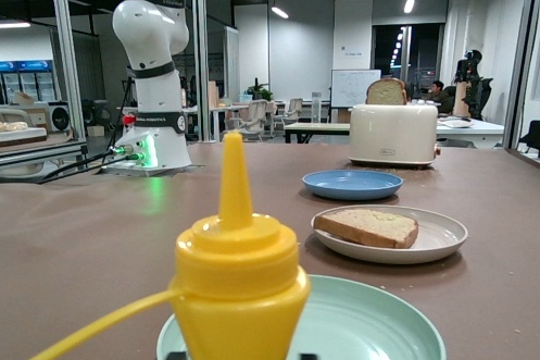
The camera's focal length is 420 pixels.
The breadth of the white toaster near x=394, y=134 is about 15.2 cm.
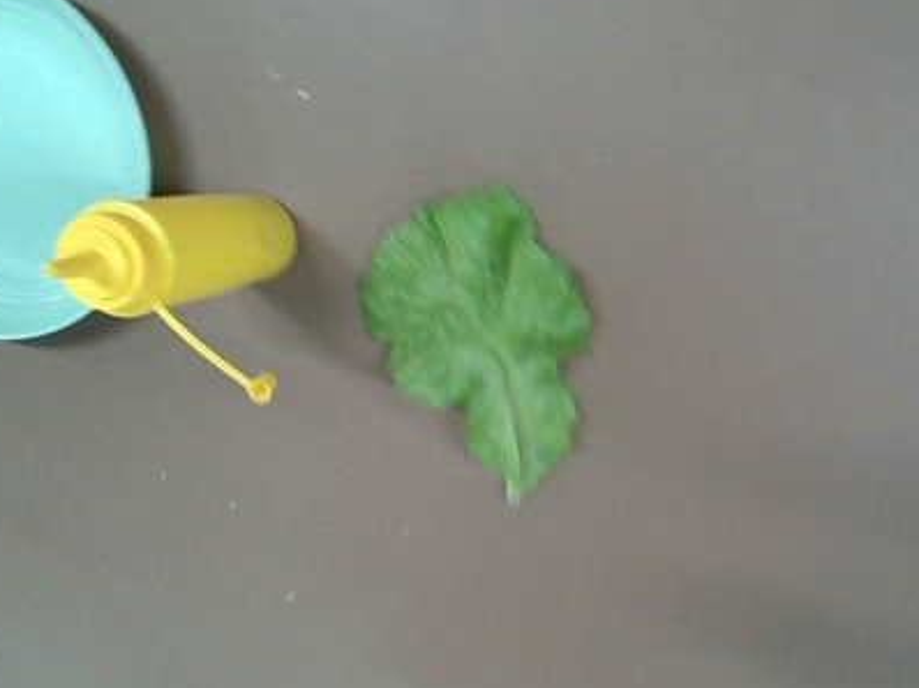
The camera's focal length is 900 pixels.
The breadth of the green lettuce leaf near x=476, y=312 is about 13.7 cm.
